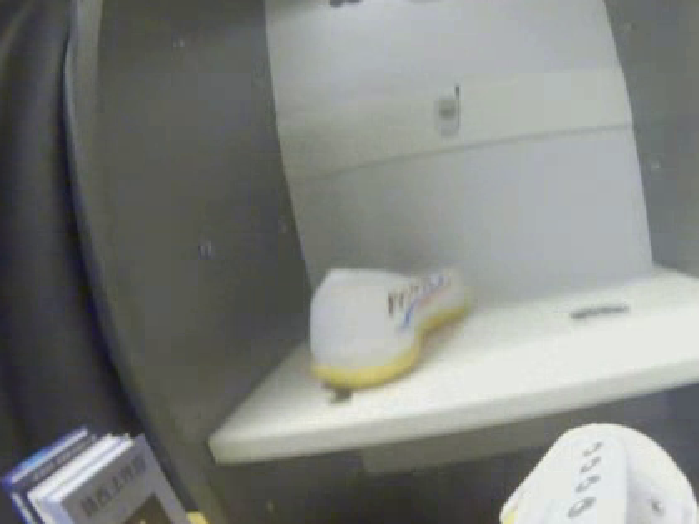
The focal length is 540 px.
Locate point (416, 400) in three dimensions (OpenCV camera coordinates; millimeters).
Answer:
(32, 78, 263)

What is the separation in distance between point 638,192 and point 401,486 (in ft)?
1.325

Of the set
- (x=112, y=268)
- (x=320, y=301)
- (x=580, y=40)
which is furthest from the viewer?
(x=580, y=40)

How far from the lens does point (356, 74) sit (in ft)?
1.669

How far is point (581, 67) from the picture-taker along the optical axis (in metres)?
0.468

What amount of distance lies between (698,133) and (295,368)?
344 mm

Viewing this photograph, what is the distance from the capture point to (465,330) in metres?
0.372

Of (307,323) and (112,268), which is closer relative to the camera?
(112,268)

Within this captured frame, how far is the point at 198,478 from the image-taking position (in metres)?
0.255

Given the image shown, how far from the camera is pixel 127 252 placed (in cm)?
25.1

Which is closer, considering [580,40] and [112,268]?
[112,268]

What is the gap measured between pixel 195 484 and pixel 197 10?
13.68 inches

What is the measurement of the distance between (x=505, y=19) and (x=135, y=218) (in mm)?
408

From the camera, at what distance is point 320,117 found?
1.706ft

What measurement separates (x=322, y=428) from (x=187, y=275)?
12.4cm

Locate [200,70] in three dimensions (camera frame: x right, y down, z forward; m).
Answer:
(-0.114, -0.154, 0.356)

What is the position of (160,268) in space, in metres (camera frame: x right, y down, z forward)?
(-0.101, 0.000, 0.279)

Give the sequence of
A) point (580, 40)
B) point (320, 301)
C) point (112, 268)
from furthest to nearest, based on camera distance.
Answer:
point (580, 40)
point (320, 301)
point (112, 268)

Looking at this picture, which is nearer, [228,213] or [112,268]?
[112,268]

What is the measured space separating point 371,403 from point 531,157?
1.093ft

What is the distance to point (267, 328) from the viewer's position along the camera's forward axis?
398mm

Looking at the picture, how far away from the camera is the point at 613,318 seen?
0.325 metres

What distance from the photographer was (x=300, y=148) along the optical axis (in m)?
0.526
